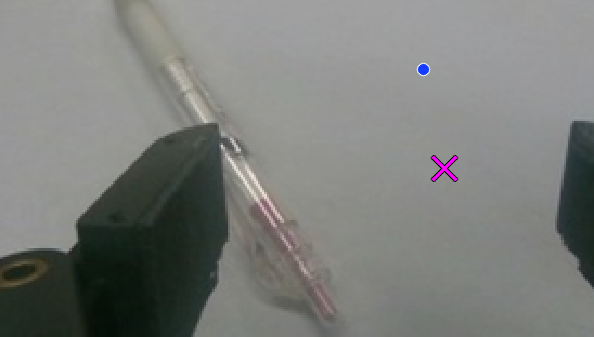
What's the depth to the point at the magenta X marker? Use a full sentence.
The camera sees the point at the magenta X marker at a depth of 16.5 cm.
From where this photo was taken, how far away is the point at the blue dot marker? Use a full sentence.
The distance between the camera and the point at the blue dot marker comes out to 18.7 cm.
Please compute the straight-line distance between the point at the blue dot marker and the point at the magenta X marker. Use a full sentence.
Going straight from the point at the blue dot marker to the point at the magenta X marker covers 4.2 cm.
